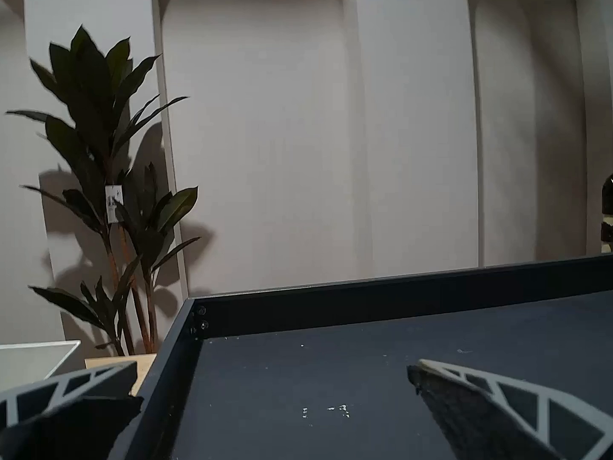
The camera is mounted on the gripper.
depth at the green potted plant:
140 centimetres.
